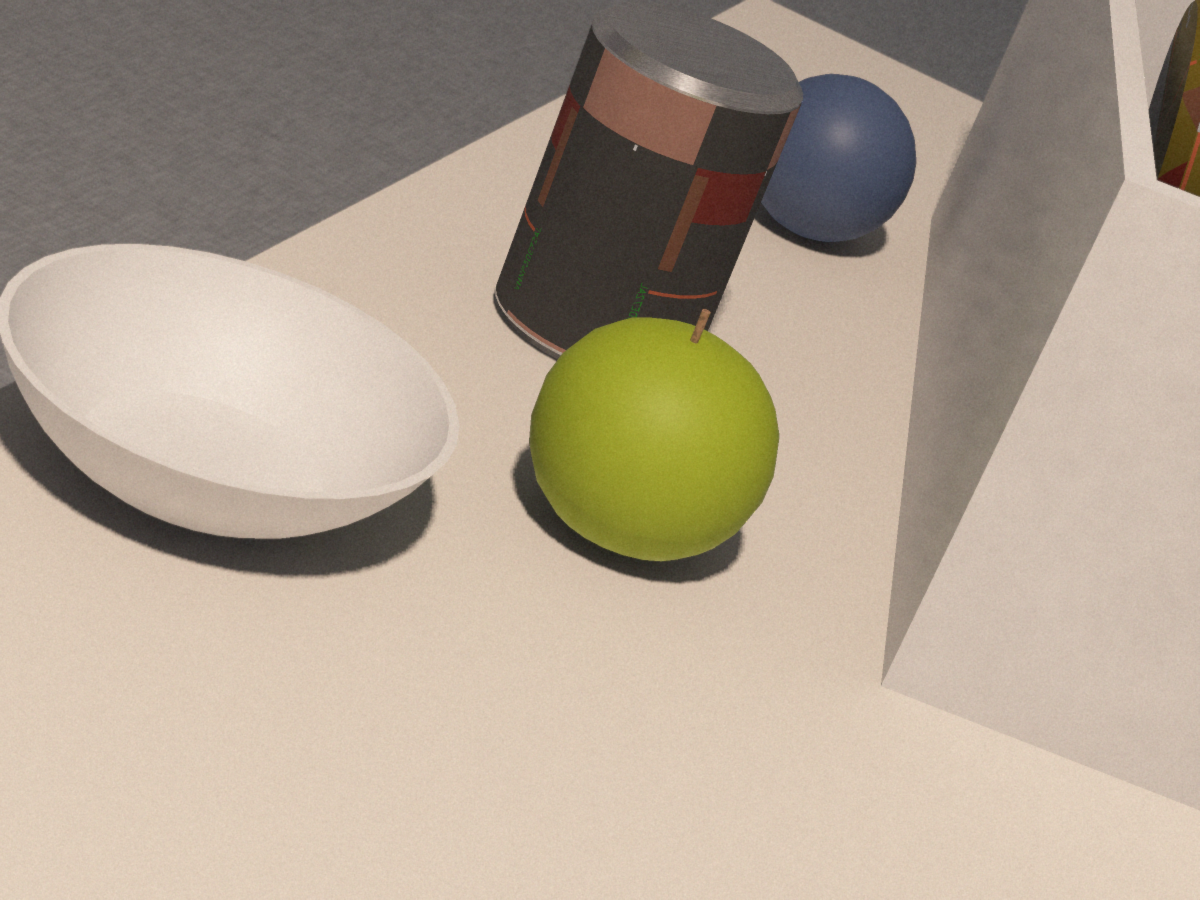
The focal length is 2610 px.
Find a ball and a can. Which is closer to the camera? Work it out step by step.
Ball: pixel (842, 161), depth ≈ 101.1 cm
Can: pixel (647, 175), depth ≈ 84.2 cm
Compare the depths: 84.2 < 101.1
Closer: can
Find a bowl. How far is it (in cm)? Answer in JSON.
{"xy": [222, 389], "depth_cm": 77.0}
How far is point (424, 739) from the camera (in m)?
0.67
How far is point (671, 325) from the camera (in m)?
0.77
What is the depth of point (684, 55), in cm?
84.5
